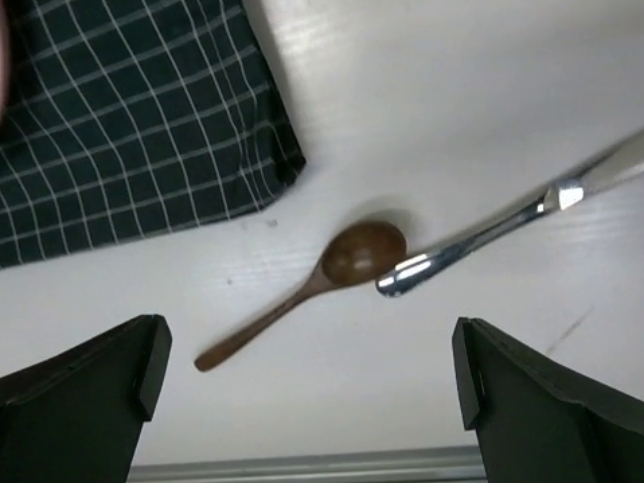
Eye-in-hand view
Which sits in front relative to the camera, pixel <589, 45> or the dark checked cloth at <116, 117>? pixel <589, 45>
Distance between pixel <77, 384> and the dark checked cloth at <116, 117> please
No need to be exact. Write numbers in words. one hundred ninety-five millimetres
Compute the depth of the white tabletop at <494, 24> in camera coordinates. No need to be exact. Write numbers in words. two hundred twenty-two millimetres
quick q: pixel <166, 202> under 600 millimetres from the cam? yes
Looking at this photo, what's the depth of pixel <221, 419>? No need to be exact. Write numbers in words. three hundred fifty-two millimetres
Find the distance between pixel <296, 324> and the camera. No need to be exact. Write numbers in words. three hundred seven millimetres
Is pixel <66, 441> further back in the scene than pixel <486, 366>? no
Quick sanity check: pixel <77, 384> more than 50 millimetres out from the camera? yes
